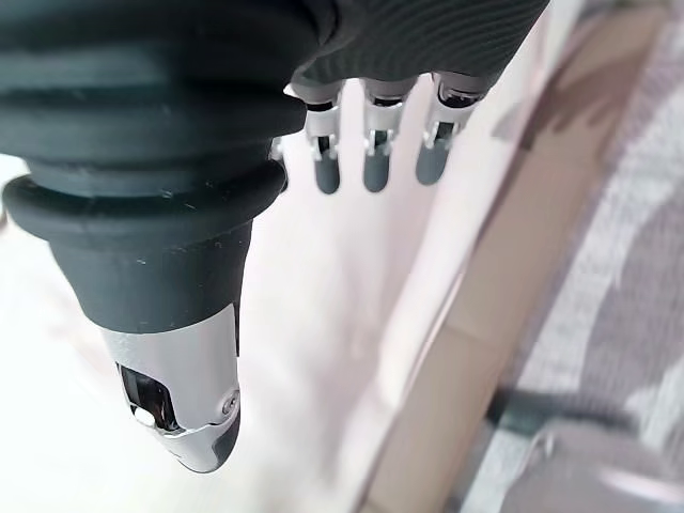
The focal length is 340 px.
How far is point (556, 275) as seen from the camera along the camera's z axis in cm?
53.2

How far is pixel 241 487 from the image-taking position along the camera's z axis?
9.80 inches

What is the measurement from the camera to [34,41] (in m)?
0.035

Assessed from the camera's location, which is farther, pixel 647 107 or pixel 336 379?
pixel 647 107

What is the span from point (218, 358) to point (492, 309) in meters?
0.342

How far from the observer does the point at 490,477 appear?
1.677 ft

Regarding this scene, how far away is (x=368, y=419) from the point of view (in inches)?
12.36

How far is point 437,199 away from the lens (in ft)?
0.945

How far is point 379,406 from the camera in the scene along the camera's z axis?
320 millimetres

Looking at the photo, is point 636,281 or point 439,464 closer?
point 439,464

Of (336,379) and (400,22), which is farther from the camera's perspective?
(336,379)

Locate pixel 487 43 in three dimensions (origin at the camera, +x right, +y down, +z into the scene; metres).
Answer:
(0.039, -0.055, 0.081)

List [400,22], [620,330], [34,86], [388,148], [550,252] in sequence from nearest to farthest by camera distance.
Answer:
[34,86] < [400,22] < [388,148] < [550,252] < [620,330]

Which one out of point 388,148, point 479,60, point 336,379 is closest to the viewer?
point 479,60

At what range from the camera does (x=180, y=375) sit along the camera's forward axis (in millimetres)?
63

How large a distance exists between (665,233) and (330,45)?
24.74 inches

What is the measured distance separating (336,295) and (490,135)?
194mm

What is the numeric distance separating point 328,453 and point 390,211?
0.208 meters

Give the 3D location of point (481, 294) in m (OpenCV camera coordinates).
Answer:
(0.160, 0.023, 0.347)

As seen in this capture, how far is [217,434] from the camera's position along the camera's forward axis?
74mm

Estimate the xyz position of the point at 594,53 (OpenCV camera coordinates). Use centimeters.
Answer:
(29.0, -23.5, 36.0)

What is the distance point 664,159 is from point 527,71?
0.376 meters

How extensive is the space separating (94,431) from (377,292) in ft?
0.756
